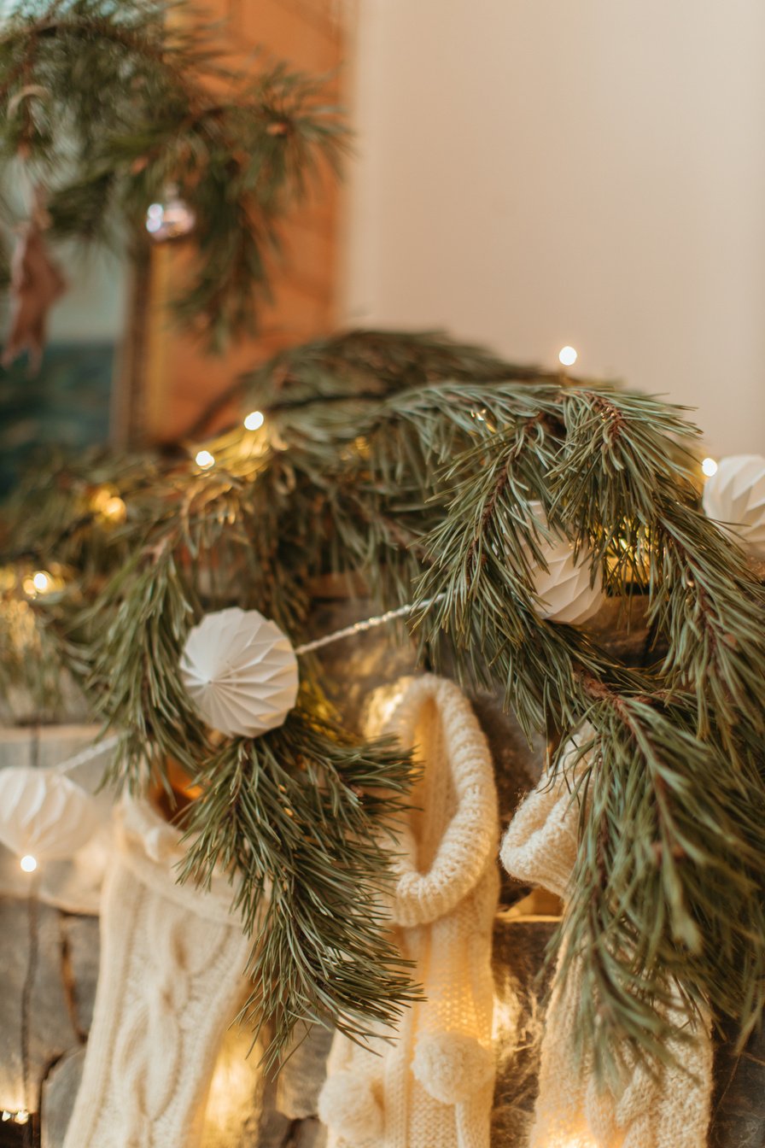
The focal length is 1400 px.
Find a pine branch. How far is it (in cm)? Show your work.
Position in the image: (306, 871)
Endpoints: (289, 717), (341, 1030)
Size in pixels = √((341 − 289)² + (1030 − 717)²) = 317 px
Physical size ≈ 15.5 cm
Distance from the camera = focal length × physical size / size in pixels = 1400 × 15.5 / 317 = 68.5 cm
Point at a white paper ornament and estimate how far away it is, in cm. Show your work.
Position in the image: (240, 671)
Endpoints: (216, 612), (264, 733)
Size in pixels = √((264 − 216)² + (733 − 612)²) = 130 px
Physical size ≈ 6.5 cm
Distance from the camera = focal length × physical size / size in pixels = 1400 × 6.5 / 130 = 70.0 cm
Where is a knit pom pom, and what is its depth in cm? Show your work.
Position in the image: (452, 1065)
Endpoints: (414, 1057), (493, 1074)
Size in pixels = √((493 − 414)² + (1074 − 1057)²) = 81 px
Physical size ≈ 4.0 cm
Distance from the camera = focal length × physical size / size in pixels = 1400 × 4.0 / 81 = 69.1 cm
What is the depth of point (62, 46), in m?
0.857
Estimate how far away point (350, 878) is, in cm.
67.2
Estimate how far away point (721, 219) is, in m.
0.976
